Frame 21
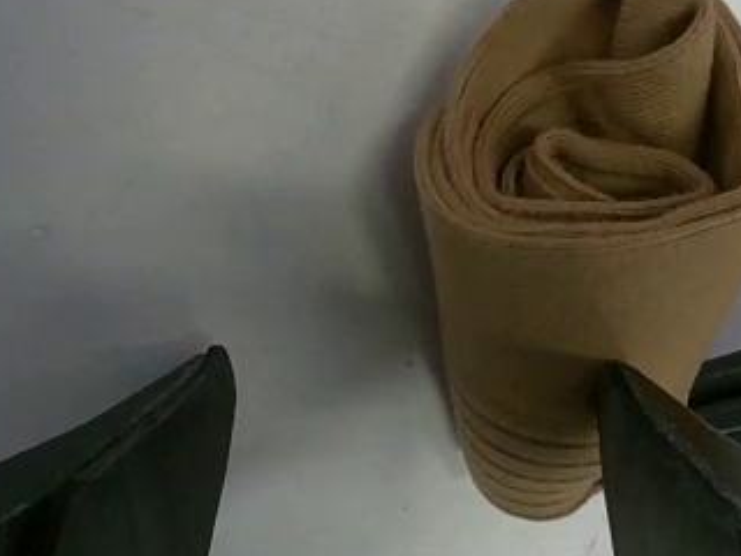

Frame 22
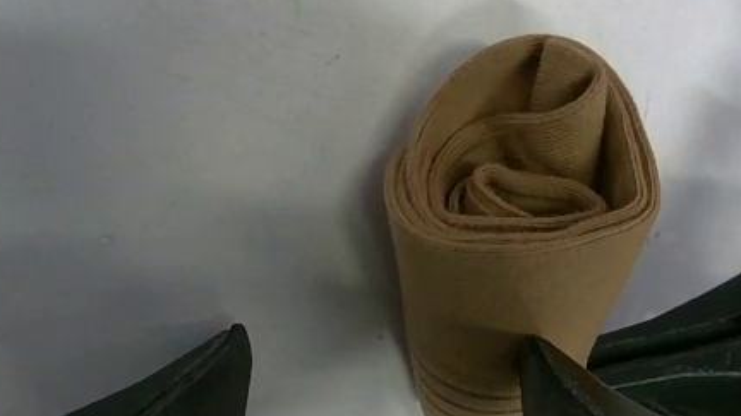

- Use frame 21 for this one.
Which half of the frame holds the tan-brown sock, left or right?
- Right.
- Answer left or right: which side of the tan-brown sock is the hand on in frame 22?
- Left.
